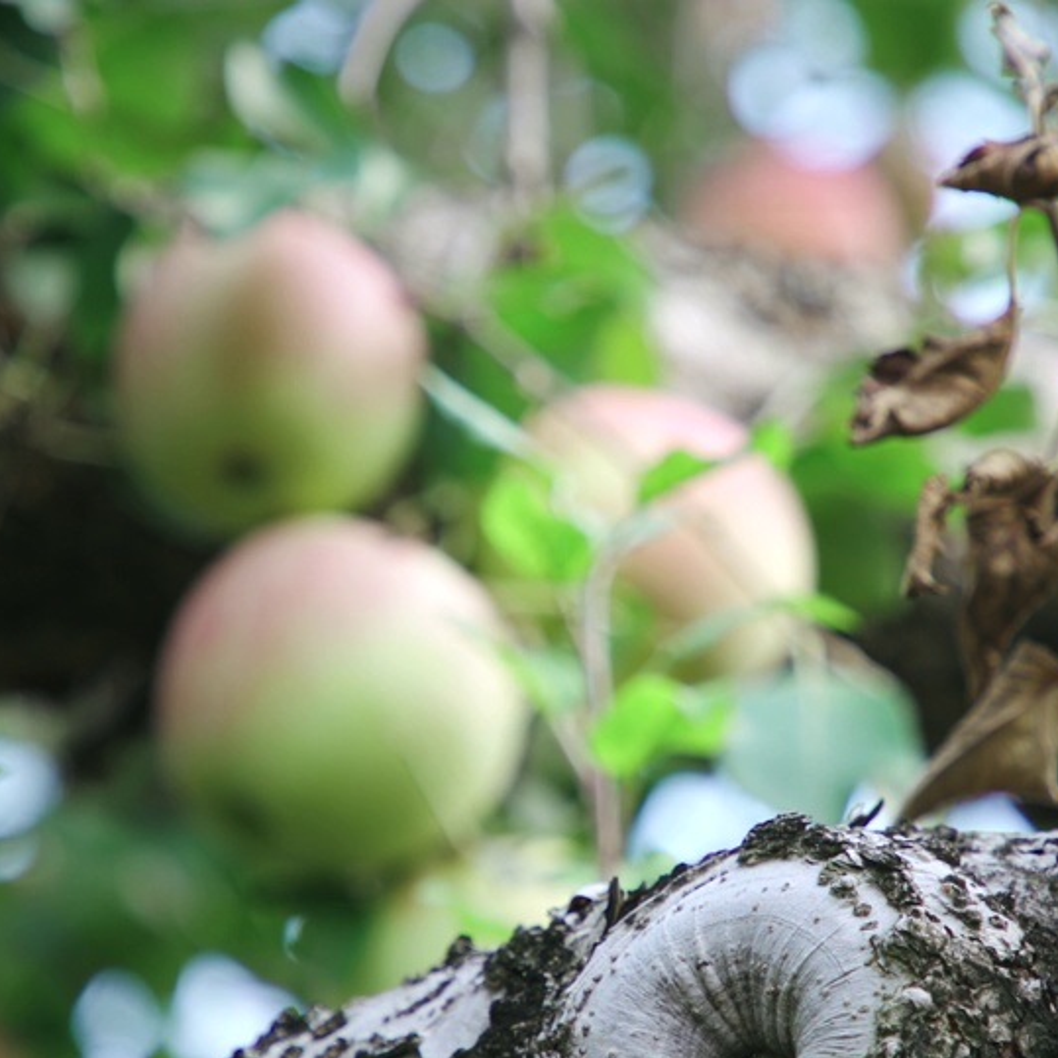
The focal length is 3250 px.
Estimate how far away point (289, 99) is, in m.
0.881
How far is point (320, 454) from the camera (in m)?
0.807
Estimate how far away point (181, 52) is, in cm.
89.2
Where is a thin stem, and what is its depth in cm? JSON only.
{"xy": [597, 707], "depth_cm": 62.6}
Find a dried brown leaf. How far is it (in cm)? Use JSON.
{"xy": [1013, 552], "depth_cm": 47.1}
